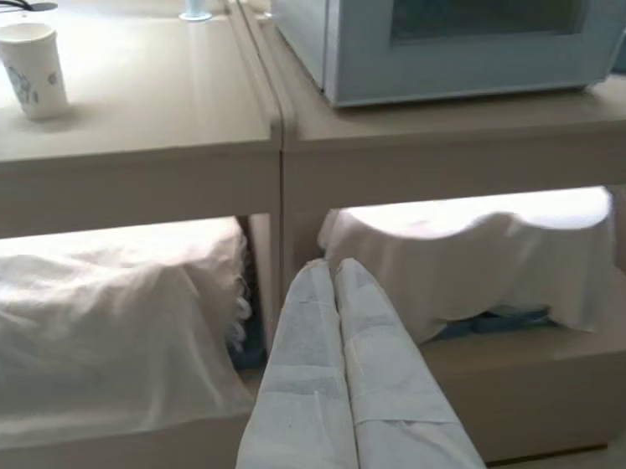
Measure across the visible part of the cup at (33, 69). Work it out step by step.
Real size ≈ 5.8 cm
Edges: (8, 74), (60, 65)
Size in the image = √((60 − 8)² + (74 − 65)²) = 53 px
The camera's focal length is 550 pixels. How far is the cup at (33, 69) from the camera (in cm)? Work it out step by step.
Depth = focal length × real size / size in the image = 550 × 5.8 / 53 = 60.2 cm
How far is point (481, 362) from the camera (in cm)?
105.7
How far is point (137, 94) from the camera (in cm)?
71.5
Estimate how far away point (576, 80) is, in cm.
71.5
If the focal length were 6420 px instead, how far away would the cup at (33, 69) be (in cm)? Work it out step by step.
Depth = focal length × real size / size in the image = 6420 × 5.8 / 53 = 702.6 cm
